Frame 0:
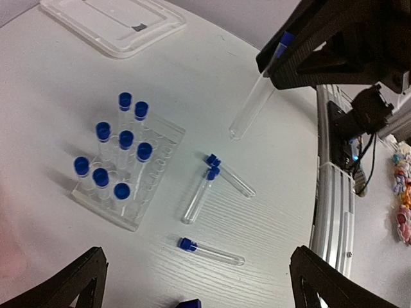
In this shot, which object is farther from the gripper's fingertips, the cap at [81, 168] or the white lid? the white lid
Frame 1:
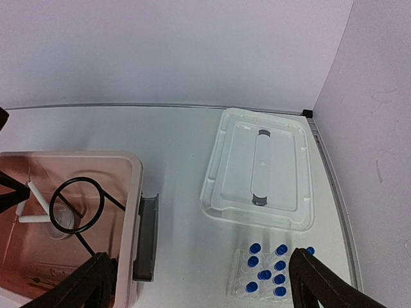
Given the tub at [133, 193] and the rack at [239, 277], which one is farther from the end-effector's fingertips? the rack
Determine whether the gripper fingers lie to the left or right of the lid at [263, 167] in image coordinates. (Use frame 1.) left
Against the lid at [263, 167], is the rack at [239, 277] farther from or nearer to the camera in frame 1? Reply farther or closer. closer
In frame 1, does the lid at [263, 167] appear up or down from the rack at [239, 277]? up
